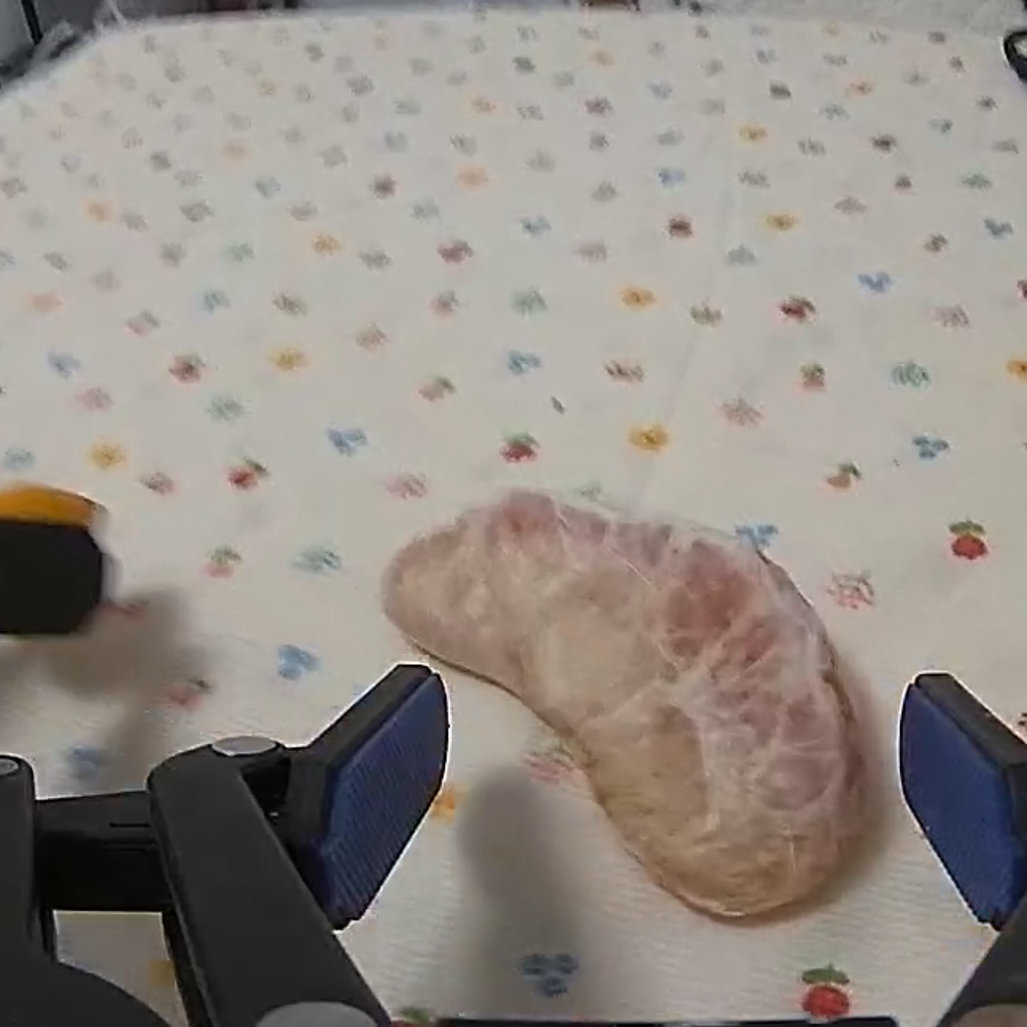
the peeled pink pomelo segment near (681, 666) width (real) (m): 0.040
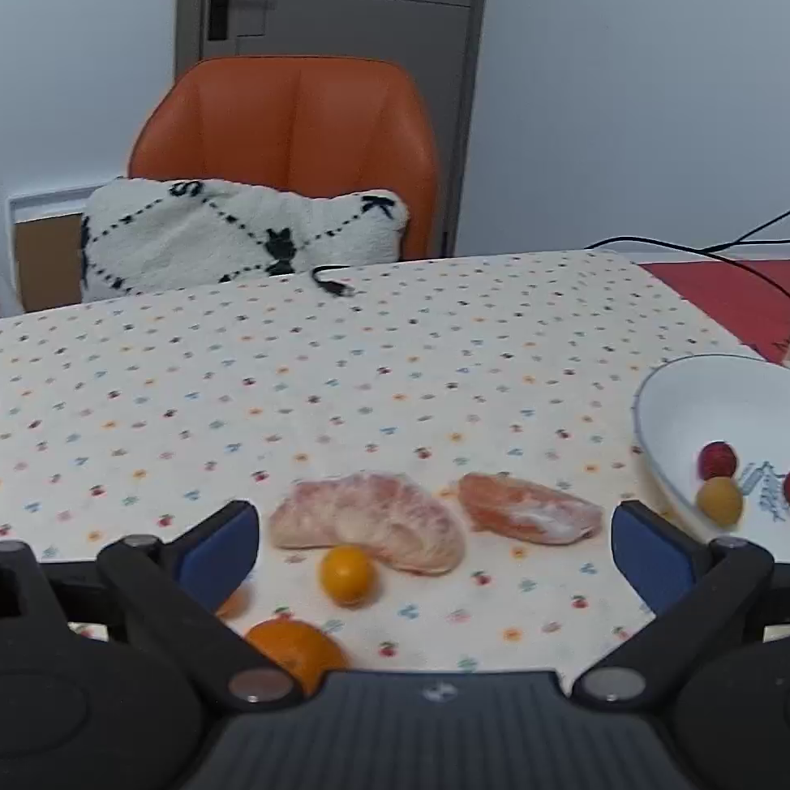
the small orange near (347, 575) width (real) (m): 0.025
